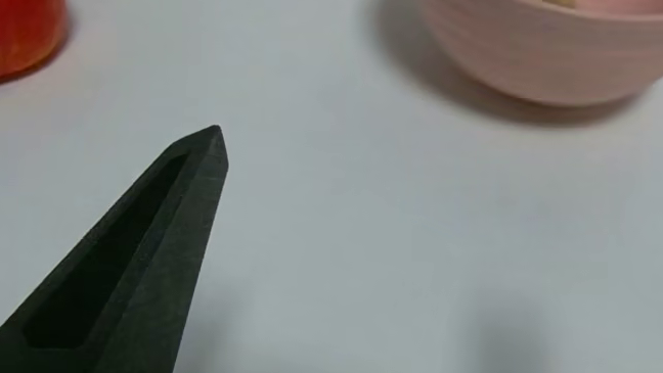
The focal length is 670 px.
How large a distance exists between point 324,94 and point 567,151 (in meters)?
0.11

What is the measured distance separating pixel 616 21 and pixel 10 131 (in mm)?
245

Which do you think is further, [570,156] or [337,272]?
[570,156]

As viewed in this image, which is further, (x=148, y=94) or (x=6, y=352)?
(x=148, y=94)

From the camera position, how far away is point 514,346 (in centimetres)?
22.0

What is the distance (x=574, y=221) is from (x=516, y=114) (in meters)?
0.07

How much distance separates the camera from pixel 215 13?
1.161 feet

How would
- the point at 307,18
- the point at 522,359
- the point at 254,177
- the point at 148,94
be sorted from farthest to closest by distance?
1. the point at 307,18
2. the point at 148,94
3. the point at 254,177
4. the point at 522,359

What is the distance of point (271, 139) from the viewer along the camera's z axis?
0.950 feet

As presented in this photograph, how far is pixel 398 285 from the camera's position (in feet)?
0.78

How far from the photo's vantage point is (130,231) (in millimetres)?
97

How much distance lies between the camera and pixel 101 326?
0.08m

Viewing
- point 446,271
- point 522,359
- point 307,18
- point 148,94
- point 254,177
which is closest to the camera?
point 522,359

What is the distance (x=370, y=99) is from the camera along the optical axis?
1.012 feet

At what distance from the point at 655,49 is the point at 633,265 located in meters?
0.08

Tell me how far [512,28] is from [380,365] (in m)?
0.13

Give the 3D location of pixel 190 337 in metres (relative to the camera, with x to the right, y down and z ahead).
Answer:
(-0.045, 0.049, 0.225)

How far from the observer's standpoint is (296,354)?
22.0cm

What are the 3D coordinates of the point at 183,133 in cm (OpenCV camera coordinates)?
(-6.1, -2.3, 29.1)

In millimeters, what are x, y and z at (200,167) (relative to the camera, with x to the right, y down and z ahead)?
(-20, -3, 108)

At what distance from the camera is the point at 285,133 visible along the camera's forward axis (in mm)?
292

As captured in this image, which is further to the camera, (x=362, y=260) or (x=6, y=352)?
(x=362, y=260)
